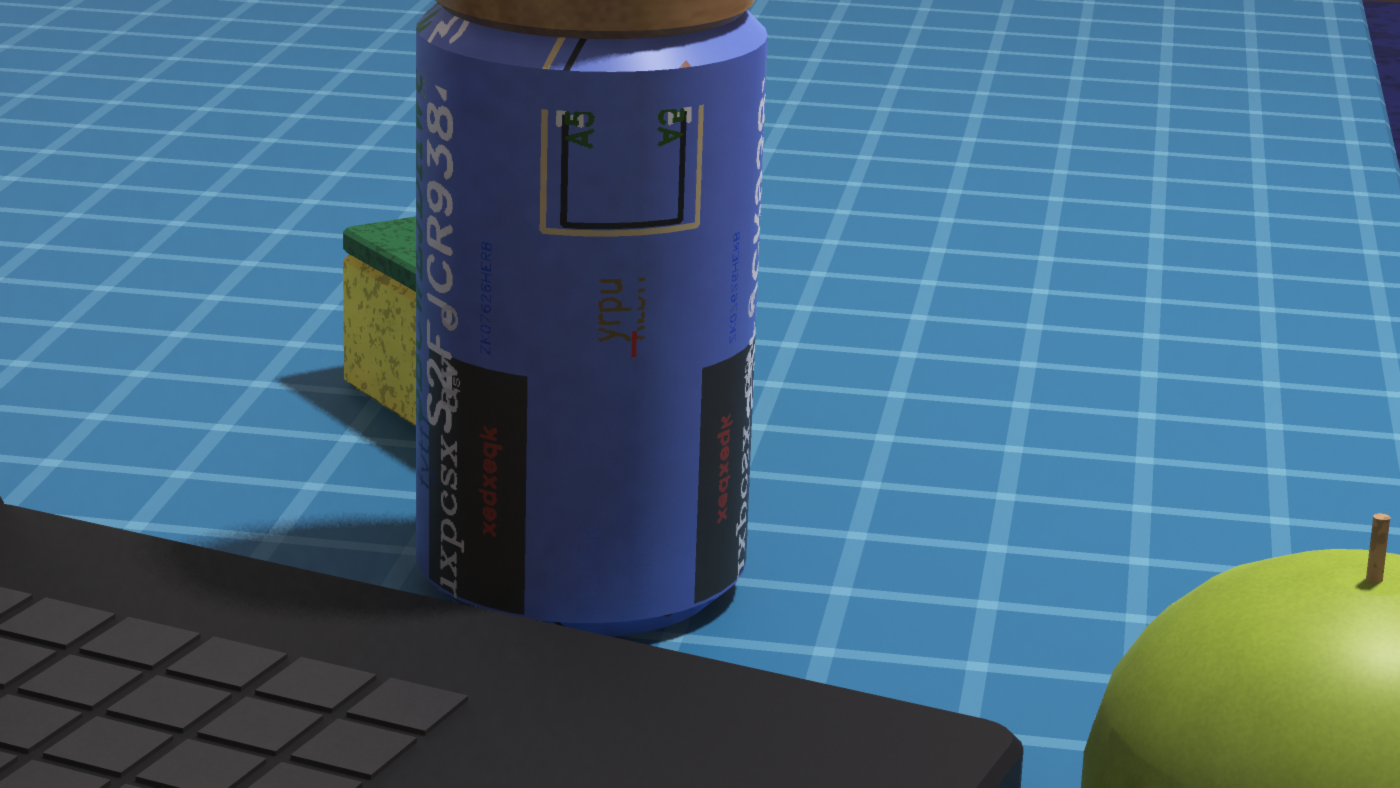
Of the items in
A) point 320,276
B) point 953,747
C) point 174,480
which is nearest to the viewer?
point 953,747

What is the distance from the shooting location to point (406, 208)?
0.878m

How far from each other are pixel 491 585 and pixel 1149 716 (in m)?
0.184

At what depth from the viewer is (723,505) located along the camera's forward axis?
604 millimetres

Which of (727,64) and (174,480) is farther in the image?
(174,480)

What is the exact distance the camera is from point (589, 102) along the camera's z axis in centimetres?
56.0

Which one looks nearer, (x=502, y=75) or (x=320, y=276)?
(x=502, y=75)

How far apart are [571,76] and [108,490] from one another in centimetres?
17.3

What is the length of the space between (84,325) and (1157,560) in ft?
0.943

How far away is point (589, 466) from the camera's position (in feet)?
1.919

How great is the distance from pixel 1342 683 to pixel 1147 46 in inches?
27.13

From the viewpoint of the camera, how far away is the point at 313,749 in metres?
0.526

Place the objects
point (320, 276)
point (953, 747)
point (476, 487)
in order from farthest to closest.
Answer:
point (320, 276), point (476, 487), point (953, 747)

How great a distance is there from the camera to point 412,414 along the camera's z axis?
2.322ft

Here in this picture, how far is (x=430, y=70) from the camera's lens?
1.891 ft

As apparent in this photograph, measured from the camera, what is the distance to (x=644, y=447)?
0.586m

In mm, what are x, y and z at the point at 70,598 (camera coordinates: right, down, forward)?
(-122, 40, 585)

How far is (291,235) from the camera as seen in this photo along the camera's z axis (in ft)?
2.788

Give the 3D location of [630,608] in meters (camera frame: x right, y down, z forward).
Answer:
(-0.014, 0.042, 0.597)

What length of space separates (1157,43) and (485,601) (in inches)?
22.47

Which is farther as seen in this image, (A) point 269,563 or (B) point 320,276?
(B) point 320,276

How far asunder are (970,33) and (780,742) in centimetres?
61.0

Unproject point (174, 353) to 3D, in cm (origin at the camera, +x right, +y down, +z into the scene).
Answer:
(-13.1, -1.0, 75.4)
